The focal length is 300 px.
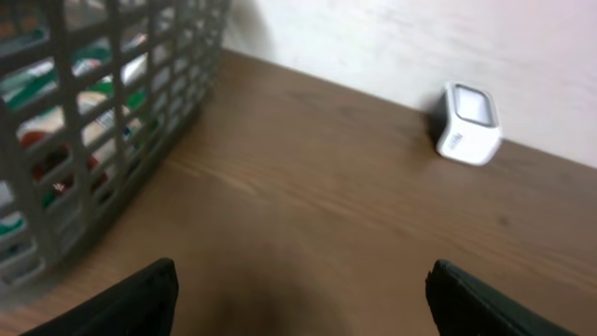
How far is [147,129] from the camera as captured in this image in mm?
265

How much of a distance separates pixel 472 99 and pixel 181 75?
0.467m

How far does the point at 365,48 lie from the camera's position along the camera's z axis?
56.8cm

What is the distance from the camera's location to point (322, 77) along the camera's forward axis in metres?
0.613

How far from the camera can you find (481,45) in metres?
0.534

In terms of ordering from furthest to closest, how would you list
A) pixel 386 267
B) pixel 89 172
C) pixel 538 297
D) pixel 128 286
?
pixel 538 297 > pixel 386 267 > pixel 89 172 > pixel 128 286

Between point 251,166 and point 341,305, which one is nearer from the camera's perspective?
point 341,305

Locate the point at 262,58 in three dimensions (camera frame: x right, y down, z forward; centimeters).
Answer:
(-7.7, -22.2, 61.0)

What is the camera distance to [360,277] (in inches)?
11.51

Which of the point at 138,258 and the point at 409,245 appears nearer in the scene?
the point at 138,258

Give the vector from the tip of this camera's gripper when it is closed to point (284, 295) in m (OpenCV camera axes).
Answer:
(-0.013, 0.075, 0.165)

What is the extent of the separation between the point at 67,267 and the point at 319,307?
0.663 ft

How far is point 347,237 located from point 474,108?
0.350 m

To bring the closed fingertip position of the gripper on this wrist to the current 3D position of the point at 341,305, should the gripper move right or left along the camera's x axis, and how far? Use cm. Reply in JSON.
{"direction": "right", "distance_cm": 3.7}

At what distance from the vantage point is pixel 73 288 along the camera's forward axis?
220 mm

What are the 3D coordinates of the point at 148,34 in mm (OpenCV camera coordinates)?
(-102, -90, 201)

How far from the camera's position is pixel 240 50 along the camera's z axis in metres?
0.608

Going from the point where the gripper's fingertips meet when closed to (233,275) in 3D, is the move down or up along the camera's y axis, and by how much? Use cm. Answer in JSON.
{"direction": "down", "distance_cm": 5.9}

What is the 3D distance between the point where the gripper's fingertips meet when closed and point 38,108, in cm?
13.6

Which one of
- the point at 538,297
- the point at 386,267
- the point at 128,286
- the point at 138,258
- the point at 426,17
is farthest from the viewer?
the point at 426,17

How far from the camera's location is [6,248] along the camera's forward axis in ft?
0.516

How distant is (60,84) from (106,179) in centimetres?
11.2

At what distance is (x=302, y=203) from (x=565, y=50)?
0.550 m

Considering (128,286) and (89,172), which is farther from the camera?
(89,172)

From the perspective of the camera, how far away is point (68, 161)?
0.169 meters

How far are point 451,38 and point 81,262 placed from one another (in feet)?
2.013

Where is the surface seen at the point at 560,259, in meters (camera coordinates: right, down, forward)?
(0.338, 0.119, 0.391)
